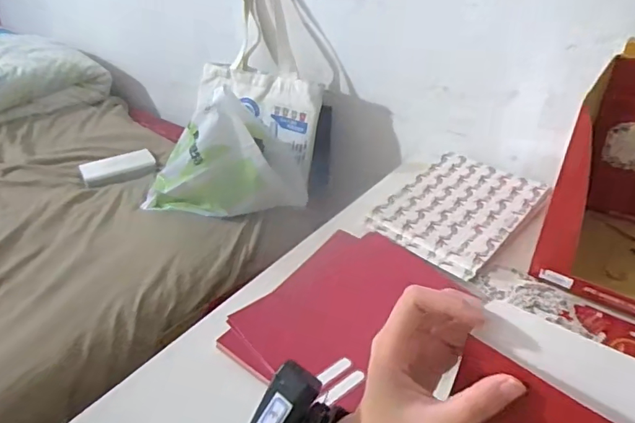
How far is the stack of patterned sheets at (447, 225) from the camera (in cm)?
74.0
